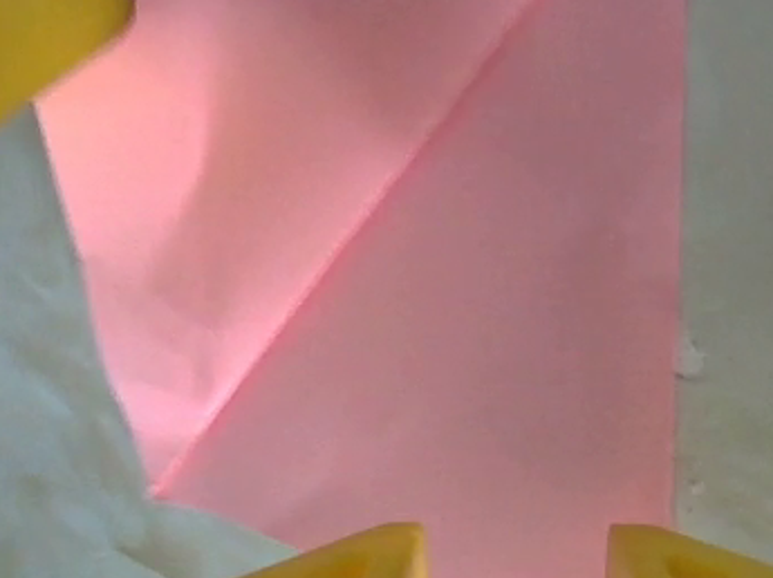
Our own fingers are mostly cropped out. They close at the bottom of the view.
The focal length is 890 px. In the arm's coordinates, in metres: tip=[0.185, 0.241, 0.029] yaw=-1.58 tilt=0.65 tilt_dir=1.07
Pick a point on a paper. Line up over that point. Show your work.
Paper: at (469, 204)
Where the gripper would land: (610, 495)
Offset right in the picture ≈ -0.021 m
Offset up in the picture ≈ 0.035 m
Picture right, in the arm's axes = (cos(yaw), sin(yaw)) = (cos(-1.58), sin(-1.58)) = (-0.009, -1.000)
Picture up, in the arm's axes = (-sin(yaw), cos(yaw)) = (1.000, -0.009)
Move = offset right × picture right + offset up × picture up = -0.021 × (-0.009, -1.000) + 0.035 × (1.000, -0.009) = (0.035, 0.021) m
Target = tip + move = (0.185, 0.241) + (0.035, 0.021) = (0.220, 0.262) m
Length of the move = √(0.035² + 0.021²) = 0.041 m
Already lined up (within 0.02 m)? 0.041 ≥ 0.02, so no
